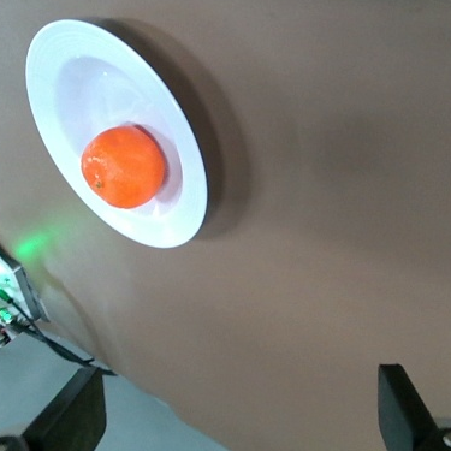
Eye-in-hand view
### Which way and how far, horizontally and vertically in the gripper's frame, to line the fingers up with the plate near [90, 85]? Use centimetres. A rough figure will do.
The alignment correction needed for the plate near [90, 85] in the end effector's frame is 15 cm left and 14 cm up.

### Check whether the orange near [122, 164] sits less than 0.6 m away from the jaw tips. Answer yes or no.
yes

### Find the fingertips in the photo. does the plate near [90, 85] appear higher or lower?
The plate near [90, 85] is higher in the photo.

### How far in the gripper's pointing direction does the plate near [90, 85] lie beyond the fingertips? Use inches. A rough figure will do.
About 11 in along the axis.

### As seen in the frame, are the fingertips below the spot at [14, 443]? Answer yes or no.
No.

